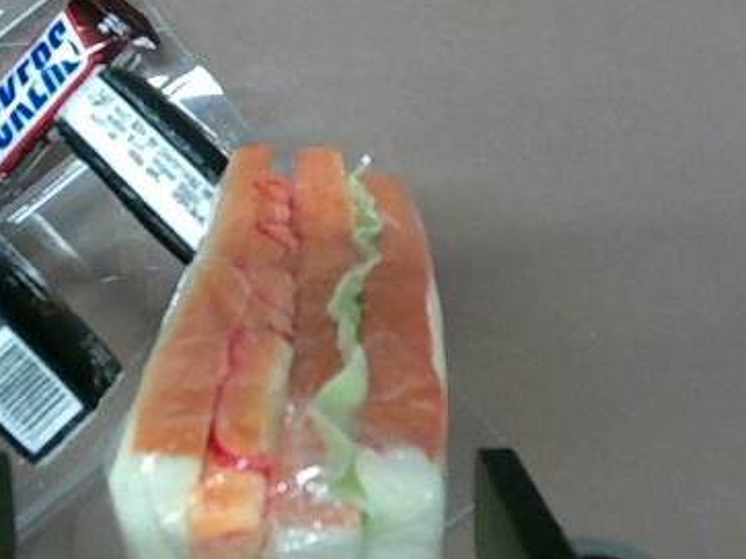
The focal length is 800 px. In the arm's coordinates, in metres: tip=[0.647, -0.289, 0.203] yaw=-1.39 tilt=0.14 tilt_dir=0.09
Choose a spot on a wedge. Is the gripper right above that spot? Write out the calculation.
Wedge: at (235, 500)
Going straight down, the gripper lands at: (251, 458)
Offset right in the image ≈ 0.000 m
Offset up in the image ≈ 0.007 m (as if seen from straight overhead; perspective puts the point's pixel below the landing spot)
Image right, in the arm's axes = (cos(yaw), sin(yaw)) = (cos(-1.39), sin(-1.39)) = (0.180, -0.984)
Image up, in the arm's axes = (-sin(yaw), cos(yaw)) = (0.984, 0.180)
Move = offset right · image right + offset up · image up = 0.000 · (0.180, -0.984) + 0.007 · (0.984, 0.180) = (0.007, 0.001) m
New position = tip + move = (0.647, -0.289) + (0.007, 0.001) = (0.654, -0.288) m
Distance to move = √(0.007² + 0.001²) = 0.007 m
Lined up (within 0.02 m)? 0.007 < 0.02, so yes
